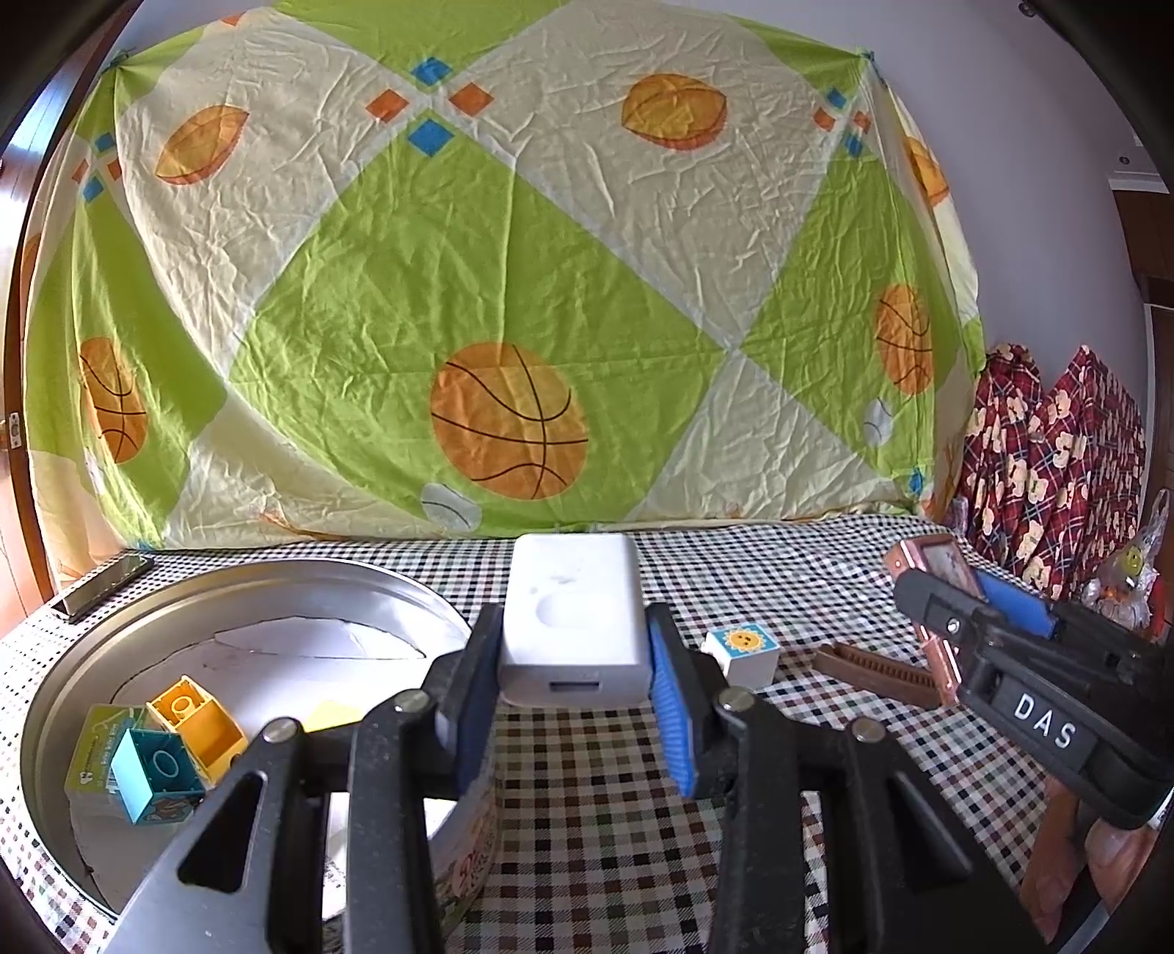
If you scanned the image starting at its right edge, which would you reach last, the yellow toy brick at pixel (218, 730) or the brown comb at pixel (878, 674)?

the yellow toy brick

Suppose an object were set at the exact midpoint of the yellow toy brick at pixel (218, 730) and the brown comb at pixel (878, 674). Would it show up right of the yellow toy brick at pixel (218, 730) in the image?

yes

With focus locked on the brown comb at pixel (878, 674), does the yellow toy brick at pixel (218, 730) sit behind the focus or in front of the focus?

in front of the focus

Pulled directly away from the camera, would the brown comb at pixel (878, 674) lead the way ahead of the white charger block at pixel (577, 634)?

yes

